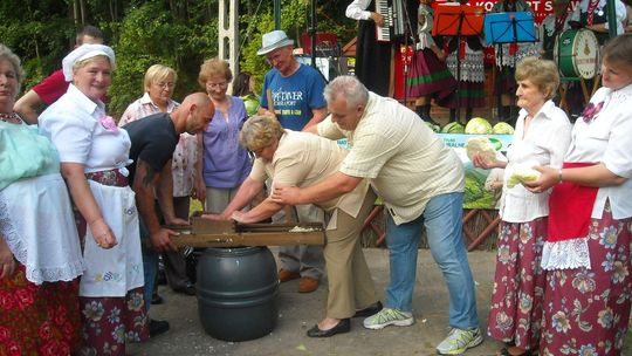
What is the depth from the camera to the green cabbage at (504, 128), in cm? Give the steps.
Edge pixels: (492, 128), (514, 128)
Physical span across the view ≈ 20.5 cm
Span in pixels = 514 - 492 = 22 px
Focal length ≈ 630 px
Depth = focal length · physical span / span in pixels = 630 · 20.5 / 22 = 587.0 cm
